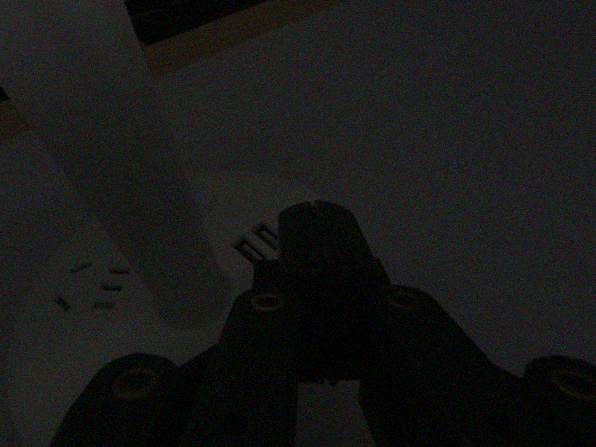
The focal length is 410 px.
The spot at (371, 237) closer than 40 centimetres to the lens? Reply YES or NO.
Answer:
YES
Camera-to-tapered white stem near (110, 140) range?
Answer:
6.6 centimetres
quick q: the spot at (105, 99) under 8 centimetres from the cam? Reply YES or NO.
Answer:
YES
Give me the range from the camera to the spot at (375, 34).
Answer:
28.4 centimetres
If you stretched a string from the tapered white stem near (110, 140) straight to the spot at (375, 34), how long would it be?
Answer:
26.1 centimetres
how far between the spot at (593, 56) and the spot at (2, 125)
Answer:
39.0 centimetres
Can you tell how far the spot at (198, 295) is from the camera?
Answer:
11.1 centimetres
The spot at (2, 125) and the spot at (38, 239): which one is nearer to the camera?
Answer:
the spot at (38, 239)
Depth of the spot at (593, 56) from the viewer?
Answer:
24.5 centimetres
